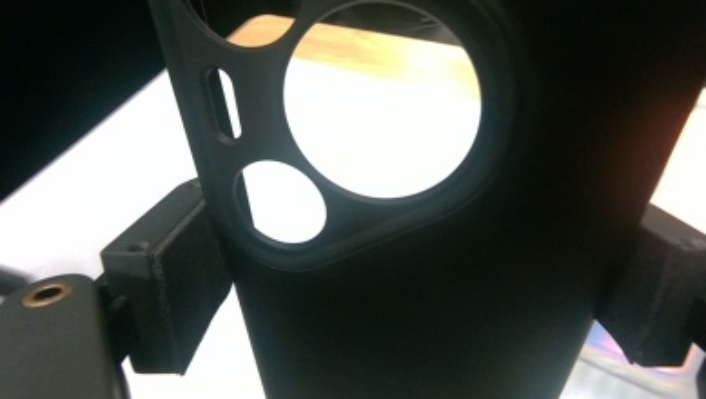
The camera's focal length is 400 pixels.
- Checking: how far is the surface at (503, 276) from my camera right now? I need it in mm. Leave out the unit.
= 76
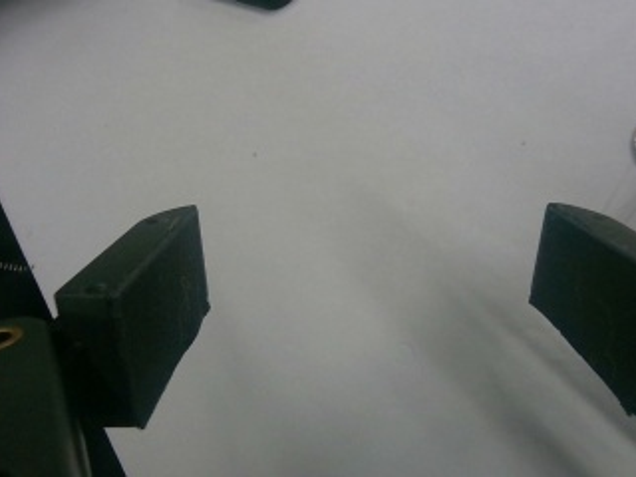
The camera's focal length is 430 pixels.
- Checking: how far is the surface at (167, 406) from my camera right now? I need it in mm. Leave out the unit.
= 159
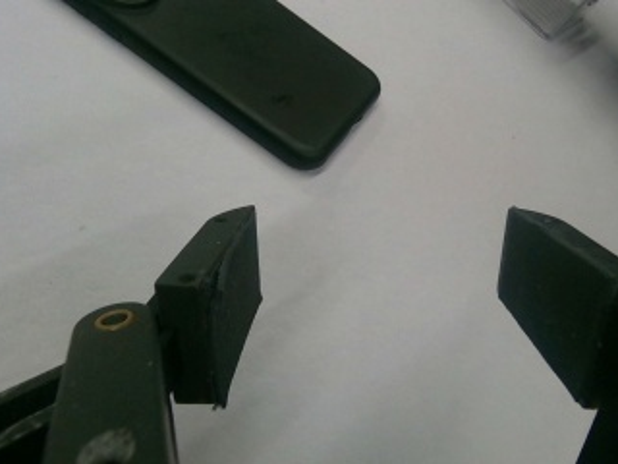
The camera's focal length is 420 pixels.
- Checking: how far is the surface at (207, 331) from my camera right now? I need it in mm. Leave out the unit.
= 72
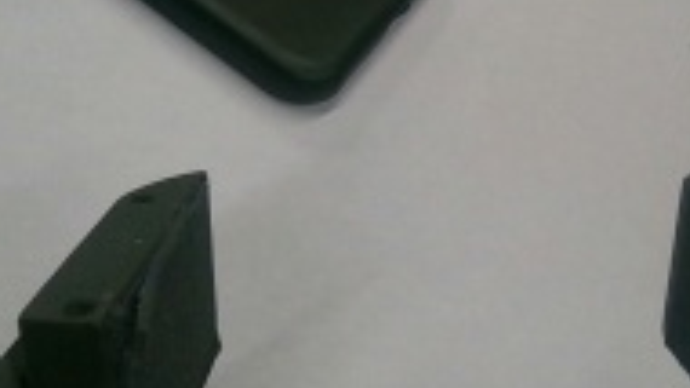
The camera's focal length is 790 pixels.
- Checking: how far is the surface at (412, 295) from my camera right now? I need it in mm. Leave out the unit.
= 172
